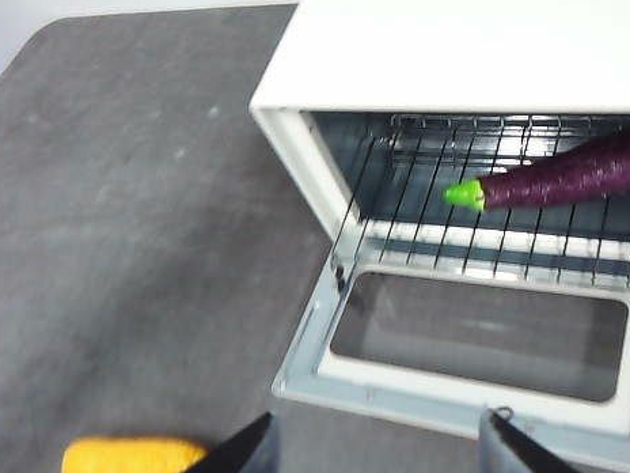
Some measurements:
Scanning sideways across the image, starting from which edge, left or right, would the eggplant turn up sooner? Right.
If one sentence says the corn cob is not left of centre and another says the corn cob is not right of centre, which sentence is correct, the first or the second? The second.
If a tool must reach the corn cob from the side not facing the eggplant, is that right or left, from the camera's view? Left.
